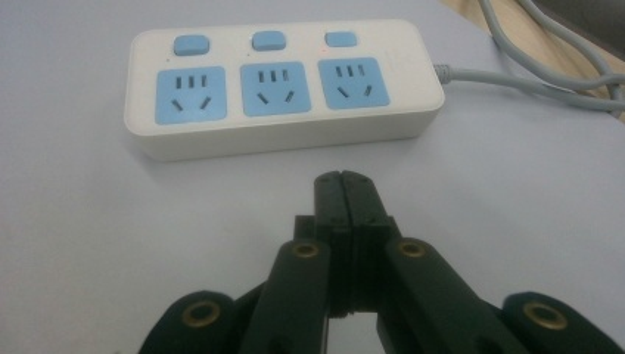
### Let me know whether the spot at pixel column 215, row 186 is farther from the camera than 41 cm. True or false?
false

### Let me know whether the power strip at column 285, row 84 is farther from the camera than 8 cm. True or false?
true

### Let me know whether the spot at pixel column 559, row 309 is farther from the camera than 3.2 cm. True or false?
true

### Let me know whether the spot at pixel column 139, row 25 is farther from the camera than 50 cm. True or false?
false

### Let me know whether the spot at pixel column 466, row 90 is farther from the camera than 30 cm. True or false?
false

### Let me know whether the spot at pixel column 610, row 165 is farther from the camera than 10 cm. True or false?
true

